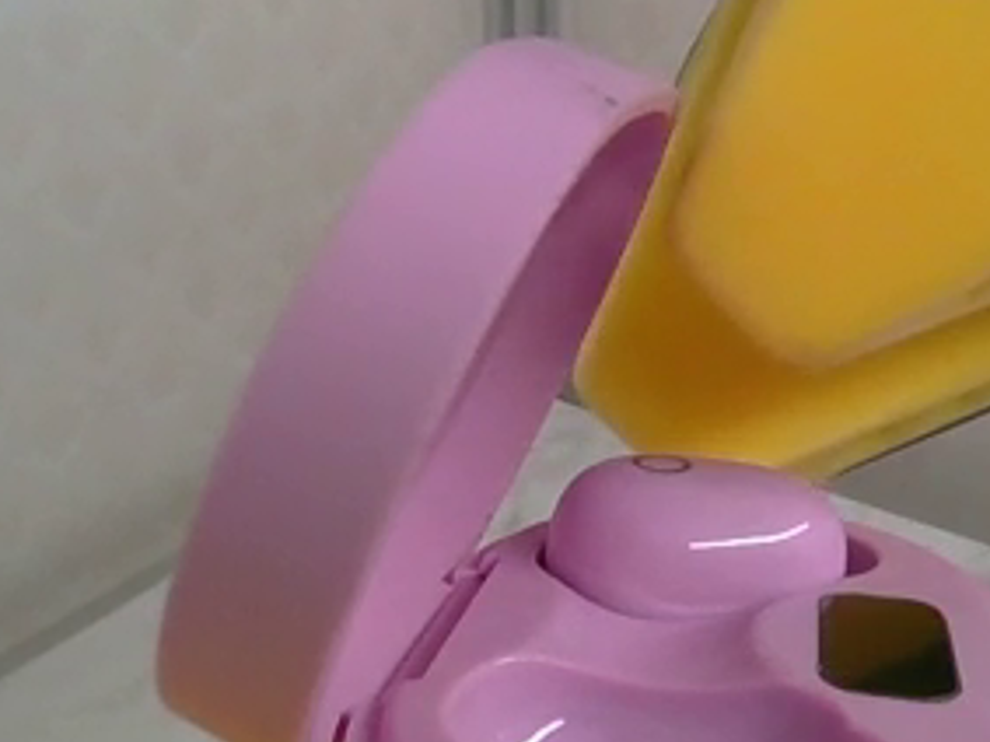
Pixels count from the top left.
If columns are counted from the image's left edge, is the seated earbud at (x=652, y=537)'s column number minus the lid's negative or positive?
positive
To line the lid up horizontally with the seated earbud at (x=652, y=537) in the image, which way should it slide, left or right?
right
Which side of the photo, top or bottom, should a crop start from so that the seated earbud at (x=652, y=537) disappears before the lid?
bottom
